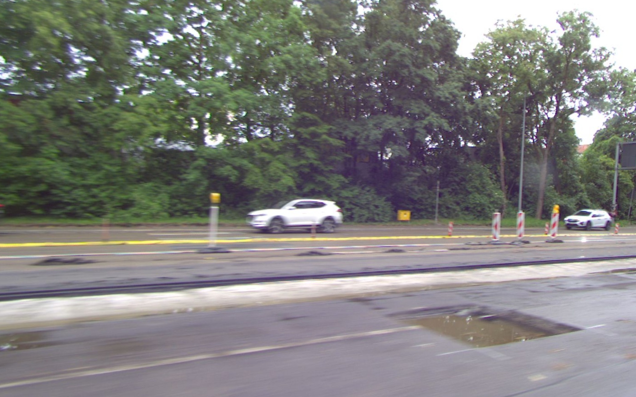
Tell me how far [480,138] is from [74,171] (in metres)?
30.9

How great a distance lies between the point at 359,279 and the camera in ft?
30.0

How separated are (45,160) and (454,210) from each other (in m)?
24.7

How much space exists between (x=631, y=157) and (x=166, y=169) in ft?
125

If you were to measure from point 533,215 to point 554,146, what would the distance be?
7868 millimetres

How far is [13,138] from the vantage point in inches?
934

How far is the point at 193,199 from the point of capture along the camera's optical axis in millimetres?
24504

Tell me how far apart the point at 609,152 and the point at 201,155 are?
140ft

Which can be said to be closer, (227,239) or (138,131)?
(227,239)

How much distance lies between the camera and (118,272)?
8937 mm

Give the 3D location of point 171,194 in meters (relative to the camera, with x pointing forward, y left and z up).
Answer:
(24.42, 7.58, 0.19)

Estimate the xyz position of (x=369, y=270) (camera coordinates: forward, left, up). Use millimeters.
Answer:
(9986, -1161, -1555)

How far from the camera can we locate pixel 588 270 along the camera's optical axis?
1089 centimetres

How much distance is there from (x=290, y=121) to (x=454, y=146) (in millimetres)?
17329

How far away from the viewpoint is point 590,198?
38769 millimetres

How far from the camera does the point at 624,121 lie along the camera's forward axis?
154 ft

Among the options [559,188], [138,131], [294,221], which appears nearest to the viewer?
[294,221]

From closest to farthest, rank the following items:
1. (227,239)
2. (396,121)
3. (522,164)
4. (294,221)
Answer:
1. (227,239)
2. (294,221)
3. (396,121)
4. (522,164)

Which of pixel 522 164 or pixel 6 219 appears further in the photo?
pixel 522 164

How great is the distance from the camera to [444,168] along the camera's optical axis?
3684 centimetres

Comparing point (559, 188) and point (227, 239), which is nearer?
point (227, 239)

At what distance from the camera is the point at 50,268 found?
9.31 m

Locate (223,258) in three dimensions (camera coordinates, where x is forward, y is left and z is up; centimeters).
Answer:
(1108, 225, -140)
